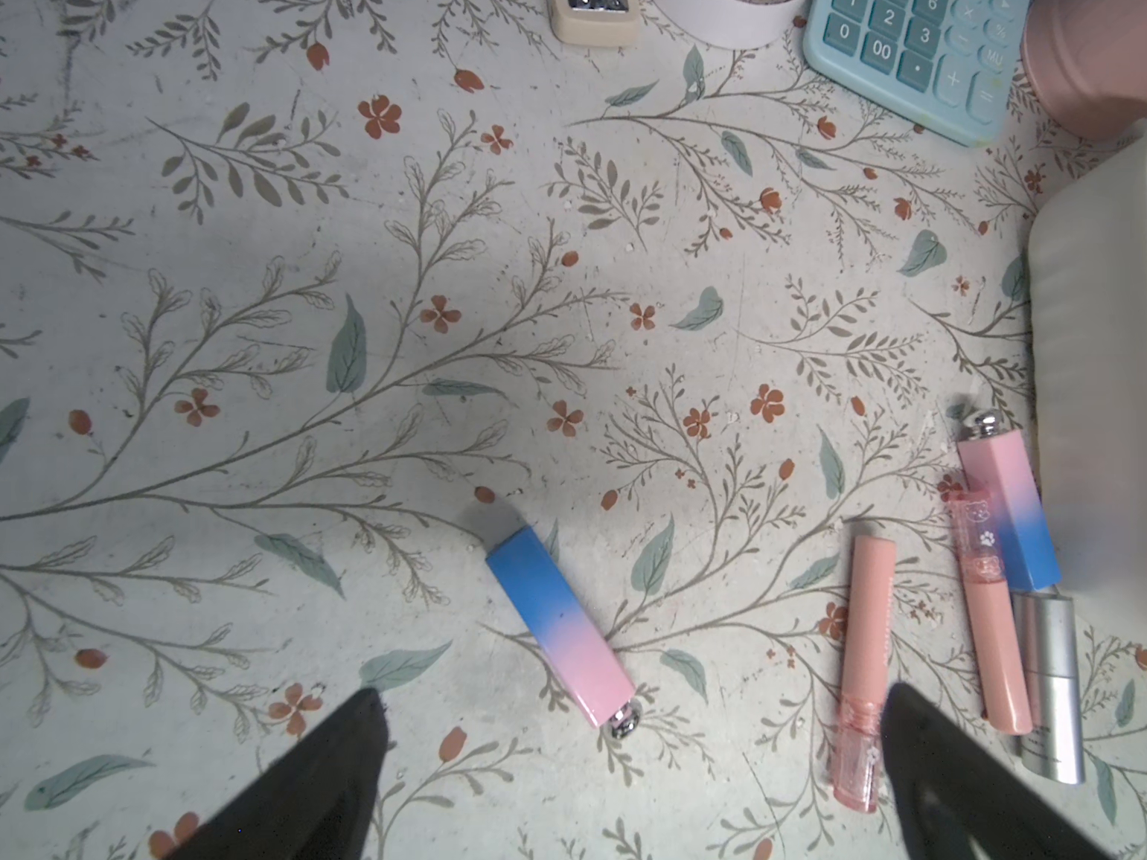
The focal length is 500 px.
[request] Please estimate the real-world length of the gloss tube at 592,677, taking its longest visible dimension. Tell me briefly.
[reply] 7.9cm.
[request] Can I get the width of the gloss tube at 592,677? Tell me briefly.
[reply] I'd estimate 1.9cm.
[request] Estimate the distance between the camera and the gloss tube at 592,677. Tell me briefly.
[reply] The depth is 17.5cm.
